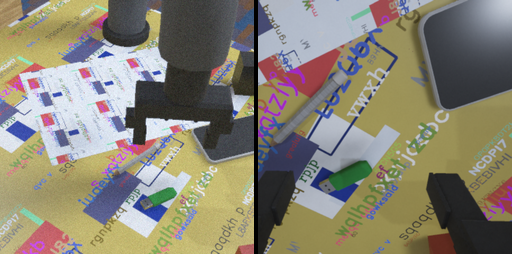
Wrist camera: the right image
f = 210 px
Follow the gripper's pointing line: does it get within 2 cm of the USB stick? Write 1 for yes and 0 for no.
0
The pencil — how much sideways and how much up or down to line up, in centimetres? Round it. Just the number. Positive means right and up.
(-4, 2)
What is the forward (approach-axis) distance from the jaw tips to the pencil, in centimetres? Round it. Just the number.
5
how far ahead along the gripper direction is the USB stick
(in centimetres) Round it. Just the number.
5
